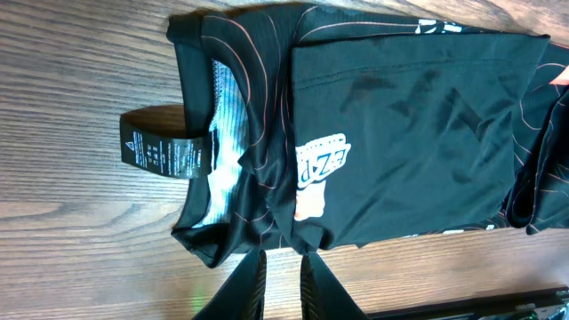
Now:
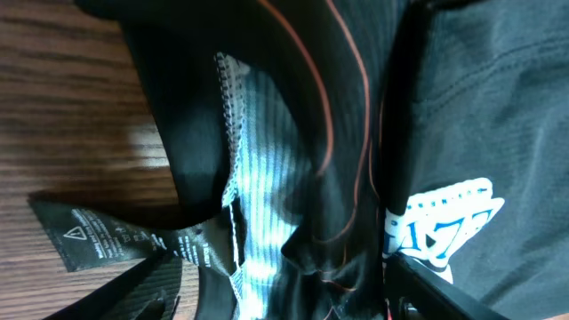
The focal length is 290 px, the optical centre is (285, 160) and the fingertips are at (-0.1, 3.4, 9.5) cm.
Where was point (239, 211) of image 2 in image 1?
[216, 137]
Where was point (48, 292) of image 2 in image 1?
[107, 173]
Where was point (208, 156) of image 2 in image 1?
[203, 104]
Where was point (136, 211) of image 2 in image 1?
[163, 130]
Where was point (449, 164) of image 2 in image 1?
[321, 124]
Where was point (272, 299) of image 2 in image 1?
[230, 198]
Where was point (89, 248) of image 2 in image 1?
[133, 155]
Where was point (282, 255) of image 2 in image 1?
[237, 167]
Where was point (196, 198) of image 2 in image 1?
[195, 127]
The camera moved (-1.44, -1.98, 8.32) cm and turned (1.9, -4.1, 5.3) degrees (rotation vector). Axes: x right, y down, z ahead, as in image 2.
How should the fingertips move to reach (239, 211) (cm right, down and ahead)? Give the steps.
Match in image 1: (216, 137)
Lens distortion: small
Without the rotation = (216, 137) rotated by (-1.9, 4.1, -5.3) degrees = (236, 152)
Disparity in y = 152 − 211 = -59 px
Pixels from centre = 152 − 160 = -8 px
Depth = (focal length × move down − pixels from centre × move ahead) ÷ disparity = (290 × (-1.98) − (-8) × 8.32) ÷ (-59) = (-574.2 − (-66.56)) ÷ (-59) = -507.64 ÷ (-59) = 8.6 cm
Right of the camera = (x − centre x) × depth ÷ focal length = (239 − 285) × 8.6 ÷ 290 = -1.4 cm
Down from the camera = (y − centre y) × depth ÷ focal length = (211 − 160) × 8.6 ÷ 290 = 1.5 cm
Offset = (right, down, depth) − fingertips = (-1.4, 1.5, 8.6) − (-0.1, 3.4, 9.5) = (-1.3, -1.9, -0.9) cm
Between the fingers? no
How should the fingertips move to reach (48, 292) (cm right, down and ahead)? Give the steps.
Match in image 1: (107, 173)
Lens distortion: small
Without the rotation = (107, 173) rotated by (-1.9, 4.1, -5.3) degrees = (136, 197)
Disparity in y = 197 − 292 = -95 px
Pixels from centre = 197 − 160 = 37 px
Depth = (focal length × move down − pixels from centre × move ahead) ÷ disparity = (290 × (-1.98) − 37 × 8.32) ÷ (-95) = (-574.2 − 307.84) ÷ (-95) = -882.04 ÷ (-95) = 9.3 cm
Right of the camera = (x − centre x) × depth ÷ focal length = (48 − 285) × 9.3 ÷ 290 = -7.6 cm
Down from the camera = (y − centre y) × depth ÷ focal length = (292 − 160) × 9.3 ÷ 290 = 4.2 cm
Offset = (right, down, depth) − fingertips = (-7.6, 4.2, 9.3) − (-0.1, 3.4, 9.5) = (-7.5, 0.8, -0.2) cm
Between the fingers? no
